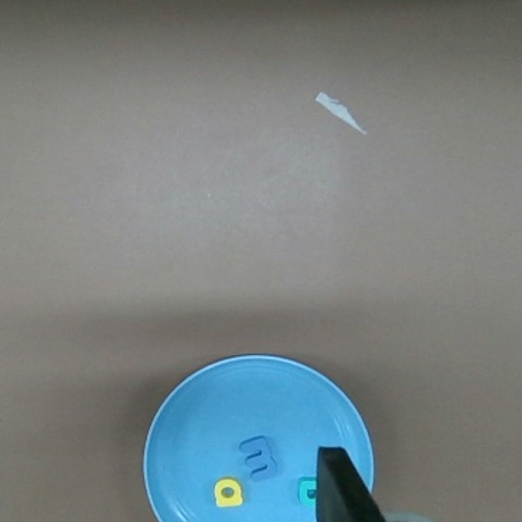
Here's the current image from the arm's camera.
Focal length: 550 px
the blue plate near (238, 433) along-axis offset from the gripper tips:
31.5 cm
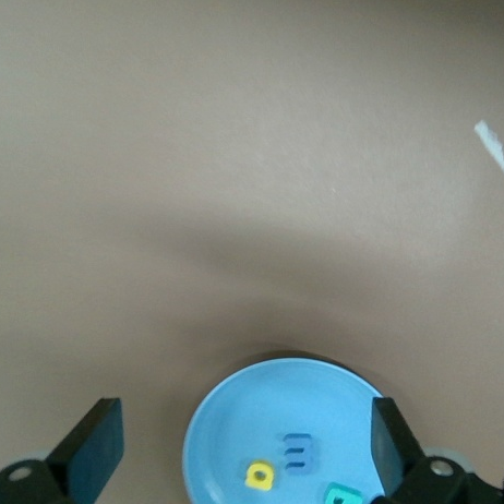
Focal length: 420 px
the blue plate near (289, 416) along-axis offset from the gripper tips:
20.1 cm
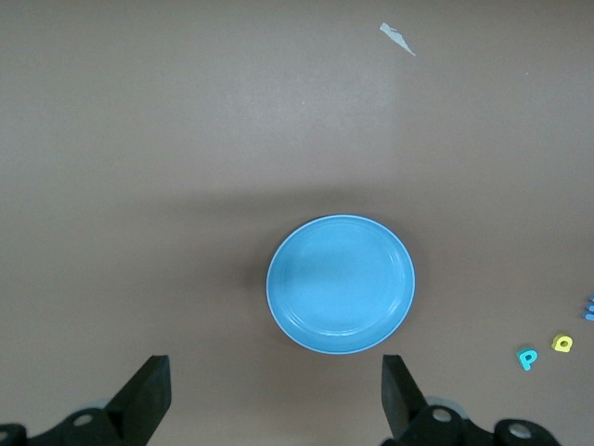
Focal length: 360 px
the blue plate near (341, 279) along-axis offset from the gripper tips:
32.8 cm
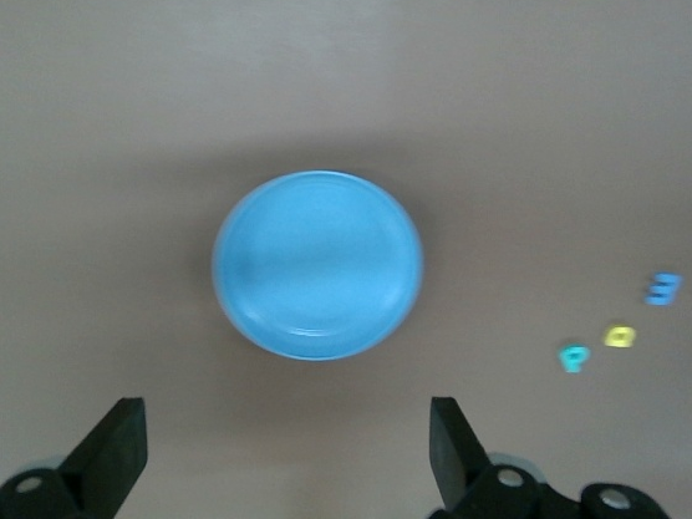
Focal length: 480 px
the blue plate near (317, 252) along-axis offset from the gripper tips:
32.1 cm
